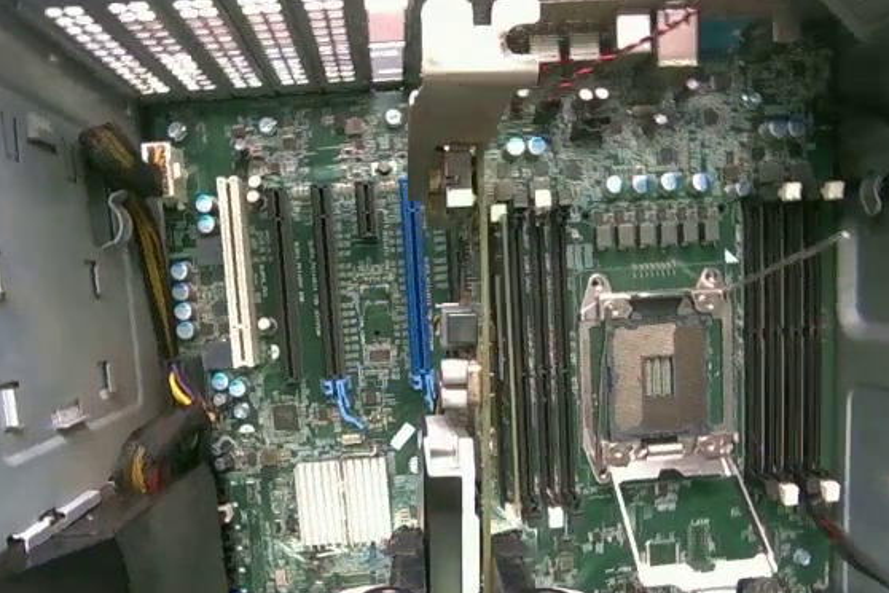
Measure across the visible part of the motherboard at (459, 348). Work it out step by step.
Real size ~ 30.7 cm
Opposite edges: (205, 366), (831, 323)
Size in pixels = sqrt((831 - 205)**2 + (366 - 323)**2) = 627 px
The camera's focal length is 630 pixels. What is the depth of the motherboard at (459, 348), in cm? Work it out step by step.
Depth = focal length * real size / size in pixels = 630 * 30.7 / 627 = 30.8 cm
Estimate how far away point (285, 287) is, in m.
0.294
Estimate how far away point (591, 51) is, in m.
0.277
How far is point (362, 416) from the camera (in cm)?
30.6
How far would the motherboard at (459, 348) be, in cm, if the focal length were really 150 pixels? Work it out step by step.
Depth = focal length * real size / size in pixels = 150 * 30.7 / 627 = 7.3 cm
